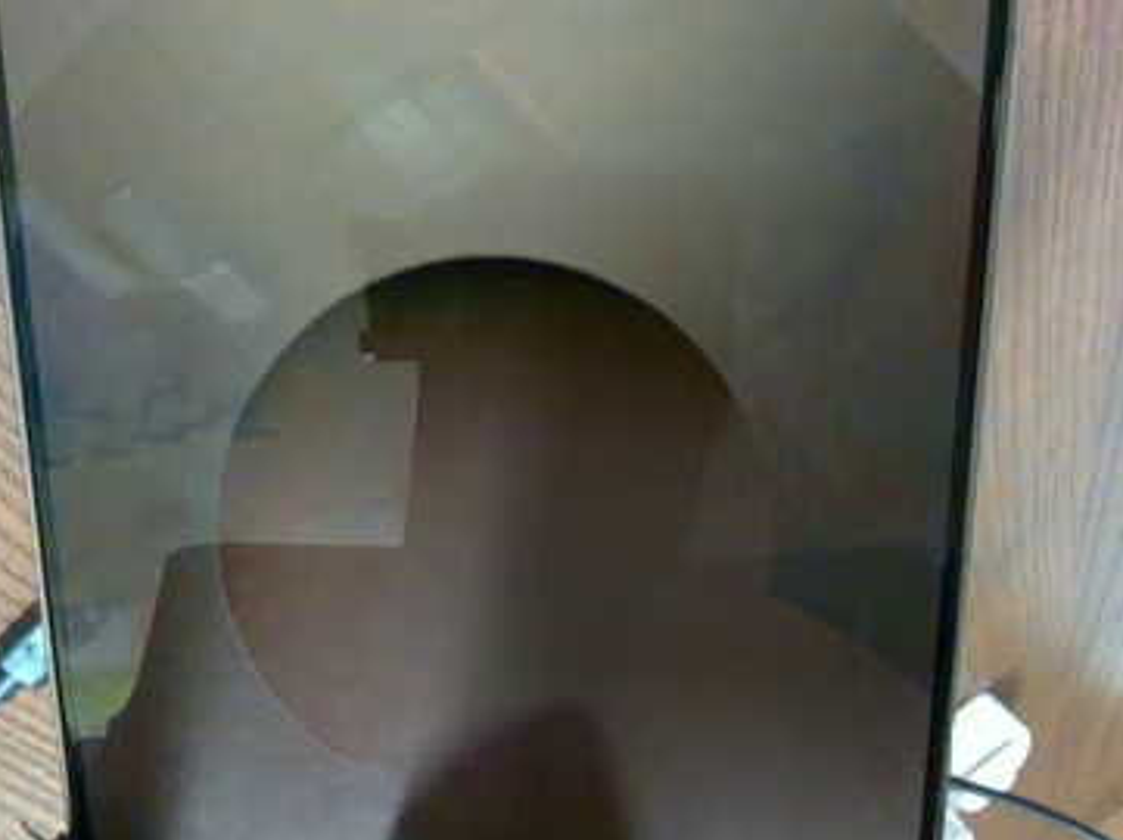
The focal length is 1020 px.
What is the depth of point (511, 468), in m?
0.084
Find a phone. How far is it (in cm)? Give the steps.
Location: (496, 275)
Edges: (41, 558), (959, 558)
Span in pixels = 959 - 41 = 918 px
True span ≈ 7.8 cm
Distance from the camera = focal length × true span / span in pixels = 1020 × 7.8 / 918 = 8.7 cm
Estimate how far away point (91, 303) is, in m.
0.080
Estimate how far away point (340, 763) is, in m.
0.090
